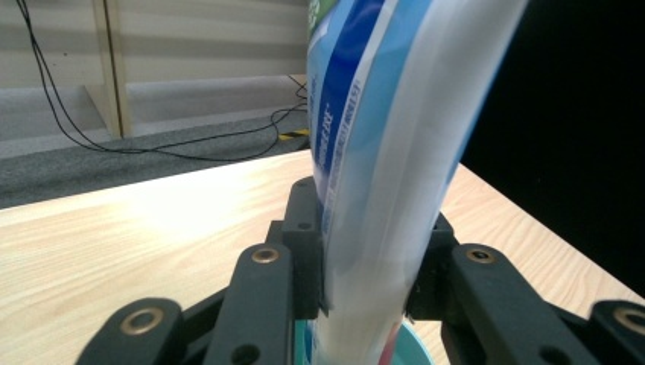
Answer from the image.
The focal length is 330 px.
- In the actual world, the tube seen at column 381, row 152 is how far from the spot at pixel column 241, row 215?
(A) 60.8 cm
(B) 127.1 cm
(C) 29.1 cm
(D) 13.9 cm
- (C)
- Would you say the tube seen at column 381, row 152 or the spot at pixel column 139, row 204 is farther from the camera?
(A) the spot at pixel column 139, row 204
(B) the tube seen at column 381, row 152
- (A)
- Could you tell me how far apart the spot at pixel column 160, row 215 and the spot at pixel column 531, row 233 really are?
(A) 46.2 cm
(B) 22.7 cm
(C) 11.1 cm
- (A)
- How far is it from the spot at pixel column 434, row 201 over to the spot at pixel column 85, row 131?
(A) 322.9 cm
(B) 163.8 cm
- (B)
